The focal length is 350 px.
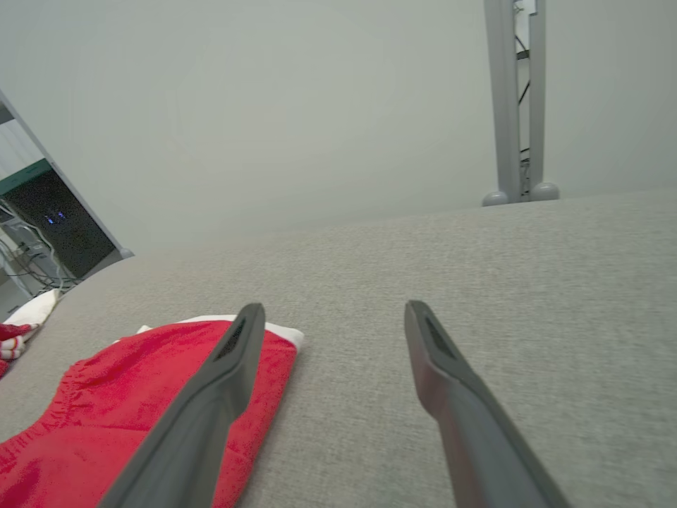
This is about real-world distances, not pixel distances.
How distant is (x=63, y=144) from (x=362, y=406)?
3.217 ft

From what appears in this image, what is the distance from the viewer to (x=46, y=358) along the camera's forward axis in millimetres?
328

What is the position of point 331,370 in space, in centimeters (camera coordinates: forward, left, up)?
(19.6, 0.4, -6.7)

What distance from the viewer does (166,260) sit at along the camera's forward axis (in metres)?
0.454

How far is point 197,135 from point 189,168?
0.276 ft

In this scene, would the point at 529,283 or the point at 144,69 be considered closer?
the point at 529,283

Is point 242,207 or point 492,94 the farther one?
point 242,207

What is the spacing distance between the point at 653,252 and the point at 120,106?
84.9 centimetres

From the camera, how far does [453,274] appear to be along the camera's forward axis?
0.778ft

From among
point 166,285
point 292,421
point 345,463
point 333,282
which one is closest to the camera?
point 345,463

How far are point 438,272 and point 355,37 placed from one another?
42.2cm

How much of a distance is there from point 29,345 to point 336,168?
0.508 m

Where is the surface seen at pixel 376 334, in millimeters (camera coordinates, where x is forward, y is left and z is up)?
(210, -23, -49)

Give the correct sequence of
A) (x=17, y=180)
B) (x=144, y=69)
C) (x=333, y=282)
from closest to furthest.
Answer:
1. (x=333, y=282)
2. (x=144, y=69)
3. (x=17, y=180)

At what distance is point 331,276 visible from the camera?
284 mm

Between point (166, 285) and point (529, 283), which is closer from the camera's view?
point (529, 283)

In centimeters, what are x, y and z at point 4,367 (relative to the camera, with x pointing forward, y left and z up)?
(33.1, 34.5, -11.7)

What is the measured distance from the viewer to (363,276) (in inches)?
10.53

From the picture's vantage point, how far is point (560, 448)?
0.420 ft

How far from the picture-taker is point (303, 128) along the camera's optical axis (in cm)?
61.5

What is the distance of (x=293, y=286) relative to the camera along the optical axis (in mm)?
288

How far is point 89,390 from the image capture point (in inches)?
7.57

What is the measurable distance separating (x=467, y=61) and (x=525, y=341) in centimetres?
44.9
